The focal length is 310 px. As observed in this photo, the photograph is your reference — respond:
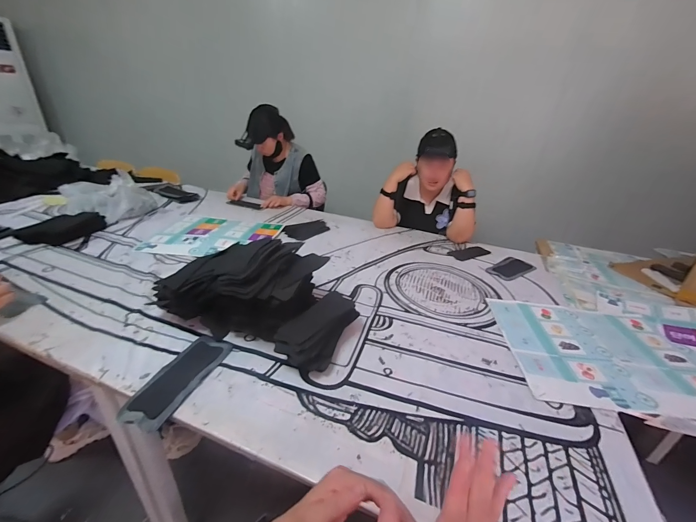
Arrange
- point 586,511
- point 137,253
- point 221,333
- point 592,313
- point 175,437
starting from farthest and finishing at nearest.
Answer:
point 175,437, point 137,253, point 592,313, point 221,333, point 586,511

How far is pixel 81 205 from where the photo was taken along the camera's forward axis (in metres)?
1.381

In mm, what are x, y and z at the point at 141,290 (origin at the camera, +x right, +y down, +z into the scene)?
(-628, 89, 946)

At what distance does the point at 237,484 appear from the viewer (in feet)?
3.949

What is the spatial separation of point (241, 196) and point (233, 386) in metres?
1.378

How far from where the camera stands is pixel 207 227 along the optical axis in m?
1.361

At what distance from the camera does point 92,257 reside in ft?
3.682

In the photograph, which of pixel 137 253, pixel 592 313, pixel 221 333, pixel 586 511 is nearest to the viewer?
pixel 586 511

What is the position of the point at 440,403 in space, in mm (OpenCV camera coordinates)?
(195, 301, 657)

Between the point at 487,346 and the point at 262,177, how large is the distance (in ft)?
5.032

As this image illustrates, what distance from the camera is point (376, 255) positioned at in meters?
1.264

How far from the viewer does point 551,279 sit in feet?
3.929

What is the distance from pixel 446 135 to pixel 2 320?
1660mm

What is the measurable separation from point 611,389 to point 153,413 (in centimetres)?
99.0

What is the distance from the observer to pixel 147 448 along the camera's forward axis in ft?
2.822

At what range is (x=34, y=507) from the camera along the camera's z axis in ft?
4.005

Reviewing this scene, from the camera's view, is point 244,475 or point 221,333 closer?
point 221,333

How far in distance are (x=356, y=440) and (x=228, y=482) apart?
965 mm

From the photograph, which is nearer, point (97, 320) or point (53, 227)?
point (97, 320)

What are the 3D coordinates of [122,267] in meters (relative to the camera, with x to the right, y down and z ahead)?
(-0.777, 0.021, 1.070)

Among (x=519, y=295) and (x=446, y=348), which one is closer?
(x=446, y=348)

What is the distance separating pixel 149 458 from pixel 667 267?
2.060 meters

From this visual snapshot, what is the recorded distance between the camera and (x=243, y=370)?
690 mm
